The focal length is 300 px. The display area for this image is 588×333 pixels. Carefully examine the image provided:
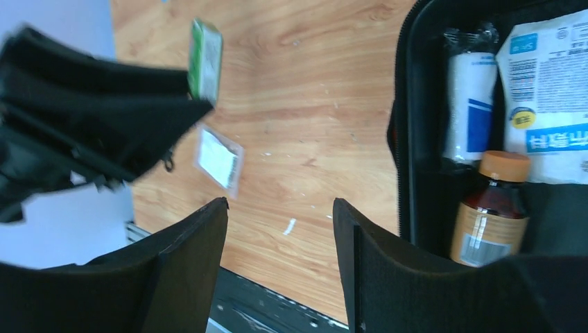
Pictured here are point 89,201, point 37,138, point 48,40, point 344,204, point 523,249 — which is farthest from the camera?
point 89,201

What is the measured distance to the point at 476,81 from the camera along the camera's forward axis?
21.9 centimetres

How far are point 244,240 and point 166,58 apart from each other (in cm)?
37.9

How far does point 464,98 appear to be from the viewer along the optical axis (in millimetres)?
222

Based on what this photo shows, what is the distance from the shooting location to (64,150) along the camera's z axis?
0.639ft

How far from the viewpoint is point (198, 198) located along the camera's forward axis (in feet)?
1.84

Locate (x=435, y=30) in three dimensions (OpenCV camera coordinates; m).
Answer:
(0.107, -0.100, 0.220)

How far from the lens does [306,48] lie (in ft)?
1.18

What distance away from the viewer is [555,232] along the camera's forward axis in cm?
22.3

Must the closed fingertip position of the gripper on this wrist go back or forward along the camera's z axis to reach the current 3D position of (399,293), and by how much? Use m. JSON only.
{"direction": "back", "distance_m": 0.090}

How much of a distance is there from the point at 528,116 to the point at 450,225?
0.10m

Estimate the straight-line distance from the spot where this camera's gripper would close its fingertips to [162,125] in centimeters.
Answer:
12.5

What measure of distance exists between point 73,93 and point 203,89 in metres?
0.08

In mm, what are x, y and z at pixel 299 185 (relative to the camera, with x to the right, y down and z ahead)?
(11, 27, 395)

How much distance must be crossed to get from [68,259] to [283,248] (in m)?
0.63

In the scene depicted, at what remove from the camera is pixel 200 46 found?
0.21m

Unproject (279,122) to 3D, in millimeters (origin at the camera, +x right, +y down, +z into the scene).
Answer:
(-16, -57, 403)

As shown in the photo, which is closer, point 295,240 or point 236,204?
point 295,240

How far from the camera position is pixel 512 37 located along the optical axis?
205 mm

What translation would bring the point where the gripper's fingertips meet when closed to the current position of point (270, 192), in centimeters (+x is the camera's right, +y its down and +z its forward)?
(-2.5, 2.0, 28.3)

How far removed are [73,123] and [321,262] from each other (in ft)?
1.01

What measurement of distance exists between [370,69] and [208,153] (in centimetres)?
31.5

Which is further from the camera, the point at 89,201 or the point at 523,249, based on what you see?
the point at 89,201

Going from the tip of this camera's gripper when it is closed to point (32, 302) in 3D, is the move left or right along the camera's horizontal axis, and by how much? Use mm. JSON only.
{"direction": "left", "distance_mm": 31}

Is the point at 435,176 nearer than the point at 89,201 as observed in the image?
Yes

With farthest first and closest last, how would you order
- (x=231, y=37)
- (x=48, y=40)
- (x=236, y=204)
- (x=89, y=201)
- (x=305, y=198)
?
1. (x=89, y=201)
2. (x=236, y=204)
3. (x=231, y=37)
4. (x=305, y=198)
5. (x=48, y=40)

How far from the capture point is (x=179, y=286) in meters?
0.09
